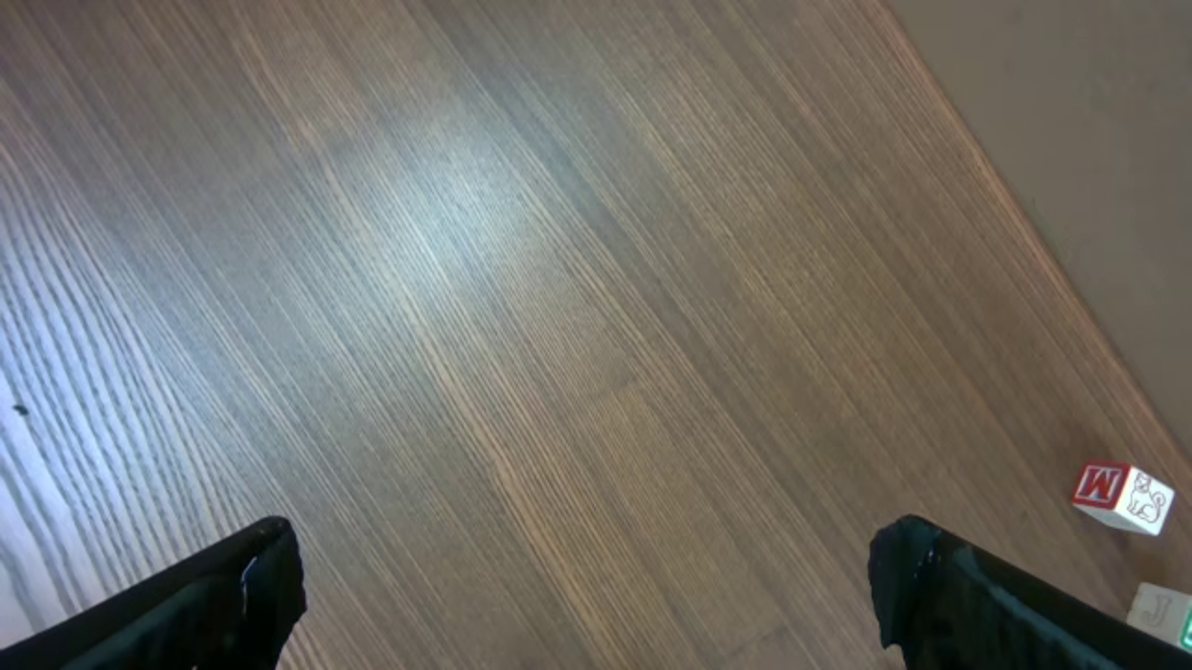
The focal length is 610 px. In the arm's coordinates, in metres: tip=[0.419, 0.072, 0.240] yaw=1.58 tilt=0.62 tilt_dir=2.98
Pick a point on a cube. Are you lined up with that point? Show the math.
Cube: pixel (1120, 495)
Where the gripper would land if lowered straight down: (537, 462)
Gap right in the image ≈ 0.337 m
Gap up in the image ≈ -0.015 m
Image right, in the arm's axes = (cos(yaw), sin(yaw)) = (cos(1.58), sin(1.58)) = (-0.009, 1.000)
Image up, in the arm's axes = (-sin(yaw), cos(yaw)) = (-1.000, -0.009)
Move = gap right × image right + gap up × image up = 0.337 × (-0.009, 1.000) + (-0.015) × (-1.000, -0.009) = (0.012, 0.337) m
Goal = tip + move = (0.419, 0.072) + (0.012, 0.337) = (0.431, 0.409) m
Distance to move = √(0.012² + 0.337²) = 0.337 m
Lined up (within 0.02 m)? 0.337 ≥ 0.02, so no
